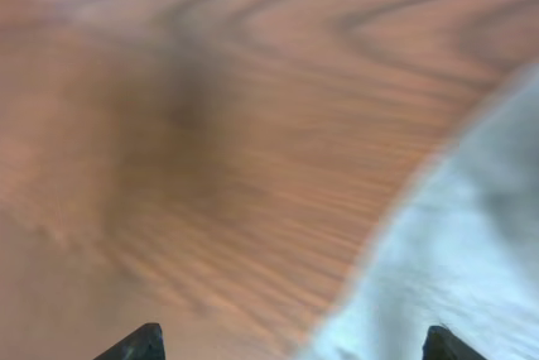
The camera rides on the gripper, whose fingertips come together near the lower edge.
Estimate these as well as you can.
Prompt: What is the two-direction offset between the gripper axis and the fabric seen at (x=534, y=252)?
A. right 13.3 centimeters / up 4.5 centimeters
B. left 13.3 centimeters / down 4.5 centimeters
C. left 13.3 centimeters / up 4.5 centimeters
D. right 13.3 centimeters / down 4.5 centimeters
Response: D. right 13.3 centimeters / down 4.5 centimeters

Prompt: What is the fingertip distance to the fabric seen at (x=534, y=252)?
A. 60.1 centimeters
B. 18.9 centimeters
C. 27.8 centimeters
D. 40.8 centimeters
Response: B. 18.9 centimeters

